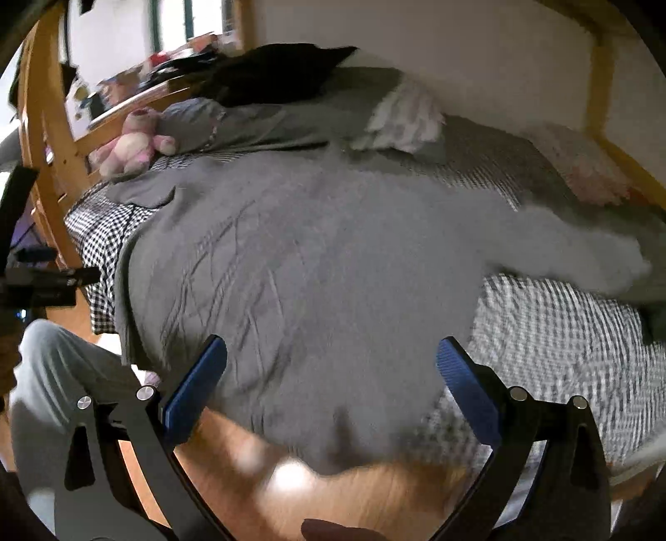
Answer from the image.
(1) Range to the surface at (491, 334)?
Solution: 22.9 centimeters
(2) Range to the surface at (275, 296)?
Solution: 28.1 centimeters
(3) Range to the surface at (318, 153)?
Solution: 51.9 centimeters
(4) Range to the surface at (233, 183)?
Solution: 43.5 centimeters
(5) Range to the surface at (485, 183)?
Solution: 47.8 centimeters
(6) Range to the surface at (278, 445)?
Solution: 23.7 centimeters
